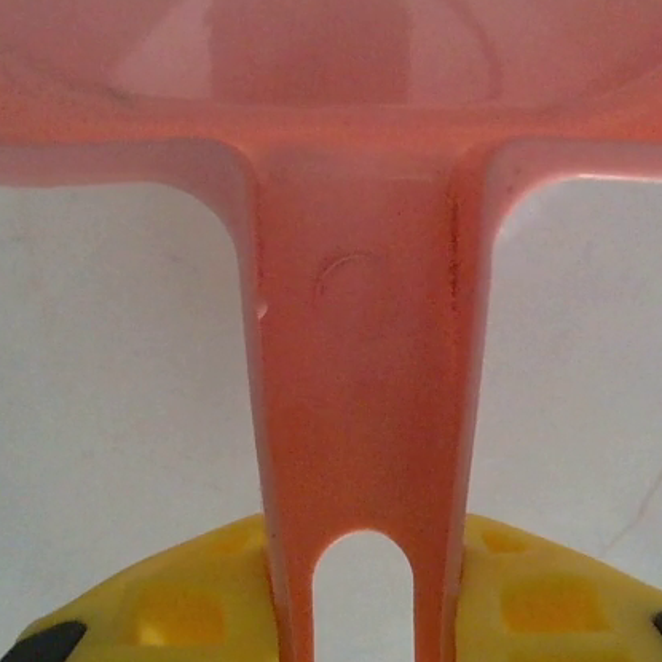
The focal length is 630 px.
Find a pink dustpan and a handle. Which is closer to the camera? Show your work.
Pink dustpan: at (361, 94), depth ~ 10.0 cm
Handle: at (367, 246), depth ~ 6.8 cm
Comparison: 6.8 < 10.0
Answer: handle
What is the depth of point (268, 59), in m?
0.099
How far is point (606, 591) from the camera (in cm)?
6.7
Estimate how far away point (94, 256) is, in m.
0.112
